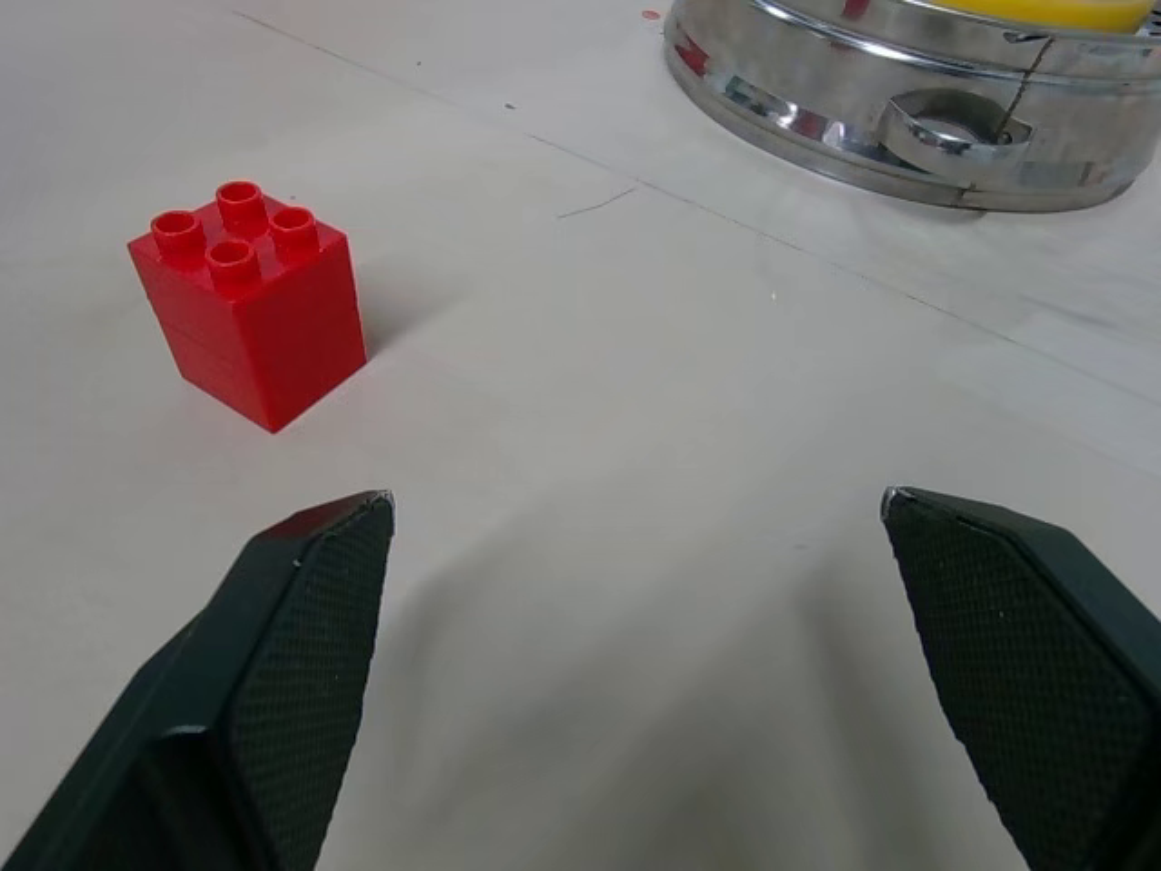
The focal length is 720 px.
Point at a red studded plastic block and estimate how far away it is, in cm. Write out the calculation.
Position in the image: (247, 280)
Opposite edges: (216, 194), (306, 407)
Size in the image = sqrt((306 - 216)**2 + (407 - 194)**2) = 231 px
Real size ~ 4.8 cm
Depth = focal length * real size / size in the image = 720 * 4.8 / 231 = 15.0 cm
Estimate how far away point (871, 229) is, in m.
0.254
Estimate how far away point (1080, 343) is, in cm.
22.0
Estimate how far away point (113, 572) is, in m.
0.134
